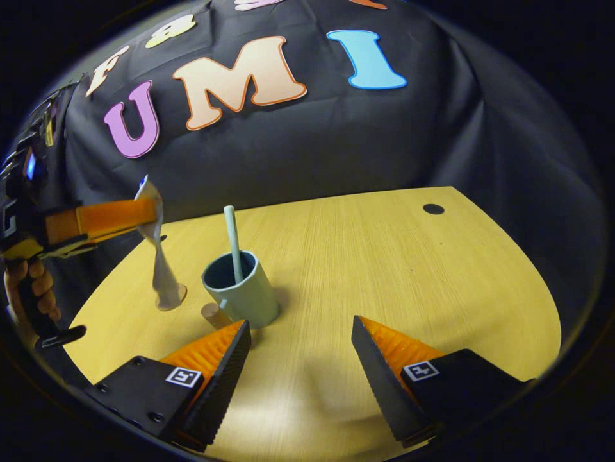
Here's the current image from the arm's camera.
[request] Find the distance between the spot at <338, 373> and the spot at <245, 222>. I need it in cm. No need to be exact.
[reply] approx. 51 centimetres
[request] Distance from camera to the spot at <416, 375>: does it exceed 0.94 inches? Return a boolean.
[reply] true
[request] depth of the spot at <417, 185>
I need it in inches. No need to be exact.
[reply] approx. 22 inches
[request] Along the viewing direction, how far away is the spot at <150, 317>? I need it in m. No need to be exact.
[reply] approx. 0.29 metres
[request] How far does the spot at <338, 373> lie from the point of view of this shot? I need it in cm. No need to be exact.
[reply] approx. 18 centimetres
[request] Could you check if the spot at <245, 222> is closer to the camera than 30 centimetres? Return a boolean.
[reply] false
